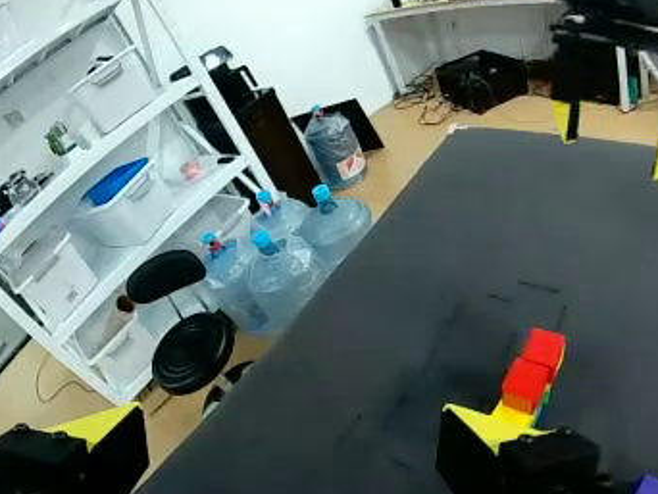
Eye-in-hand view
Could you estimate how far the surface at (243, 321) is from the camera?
~1.60 m.
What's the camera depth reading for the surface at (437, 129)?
~2.34 m.
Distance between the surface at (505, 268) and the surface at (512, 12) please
~2.86 m.
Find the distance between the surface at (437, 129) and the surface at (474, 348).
~2.13 m.
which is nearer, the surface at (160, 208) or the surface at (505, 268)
The surface at (505, 268).
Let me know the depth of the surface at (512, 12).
~2.42 m.
